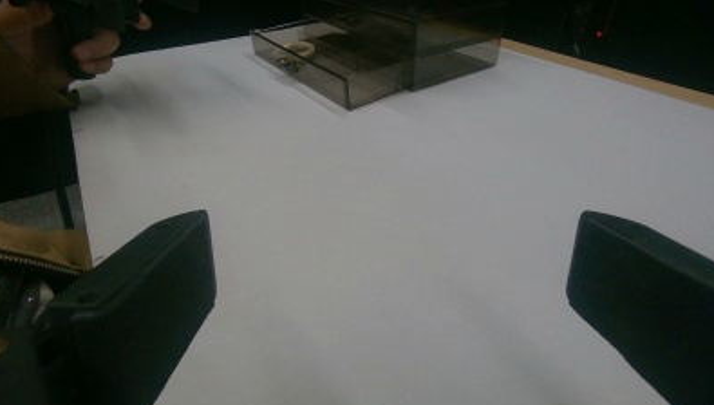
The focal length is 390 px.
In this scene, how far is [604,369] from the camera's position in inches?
6.63

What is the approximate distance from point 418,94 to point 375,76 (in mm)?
52

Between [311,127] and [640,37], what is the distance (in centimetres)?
99.3

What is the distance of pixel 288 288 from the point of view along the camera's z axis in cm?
20.4

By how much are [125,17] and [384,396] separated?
386 mm

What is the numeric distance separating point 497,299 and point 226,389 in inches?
5.24

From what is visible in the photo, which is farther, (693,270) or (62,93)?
(62,93)

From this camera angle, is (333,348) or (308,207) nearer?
(333,348)

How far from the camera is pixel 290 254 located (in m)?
0.224

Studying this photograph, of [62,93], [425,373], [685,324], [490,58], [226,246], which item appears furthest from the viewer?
[490,58]

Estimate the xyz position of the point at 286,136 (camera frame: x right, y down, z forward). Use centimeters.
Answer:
(-6.1, -5.7, 33.9)

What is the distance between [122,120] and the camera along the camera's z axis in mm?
363

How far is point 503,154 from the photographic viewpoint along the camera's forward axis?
1.018ft

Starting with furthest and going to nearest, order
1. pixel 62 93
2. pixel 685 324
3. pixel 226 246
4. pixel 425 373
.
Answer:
pixel 62 93, pixel 226 246, pixel 425 373, pixel 685 324

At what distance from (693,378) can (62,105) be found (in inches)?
18.59

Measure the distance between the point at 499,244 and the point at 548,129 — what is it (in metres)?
0.164

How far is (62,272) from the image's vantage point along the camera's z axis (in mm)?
220

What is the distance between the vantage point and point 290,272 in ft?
0.700

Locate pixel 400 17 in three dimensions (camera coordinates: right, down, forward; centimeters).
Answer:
(4.2, -18.1, 38.2)

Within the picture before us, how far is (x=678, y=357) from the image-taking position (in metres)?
0.069

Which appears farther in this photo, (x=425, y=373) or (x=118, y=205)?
(x=118, y=205)

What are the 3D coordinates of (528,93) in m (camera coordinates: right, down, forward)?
(0.176, -0.112, 0.405)

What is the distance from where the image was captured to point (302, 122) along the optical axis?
360 mm
